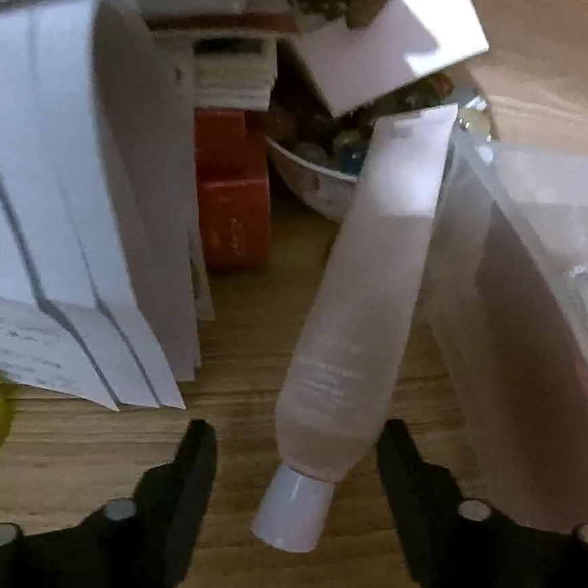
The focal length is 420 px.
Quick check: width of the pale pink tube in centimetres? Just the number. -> 2.7
